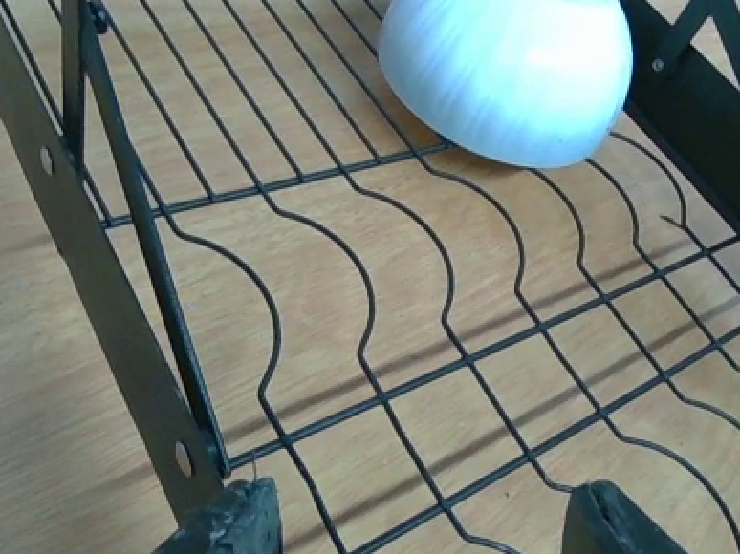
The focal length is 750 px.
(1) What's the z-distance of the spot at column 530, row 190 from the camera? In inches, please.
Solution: 13.6
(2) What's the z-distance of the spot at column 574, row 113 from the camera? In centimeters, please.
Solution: 30.1
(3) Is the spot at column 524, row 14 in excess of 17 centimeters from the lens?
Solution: Yes.
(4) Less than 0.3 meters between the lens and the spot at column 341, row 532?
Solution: Yes.
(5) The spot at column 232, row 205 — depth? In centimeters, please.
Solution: 29.1
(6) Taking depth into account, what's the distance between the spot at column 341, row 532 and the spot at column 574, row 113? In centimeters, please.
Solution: 18.6
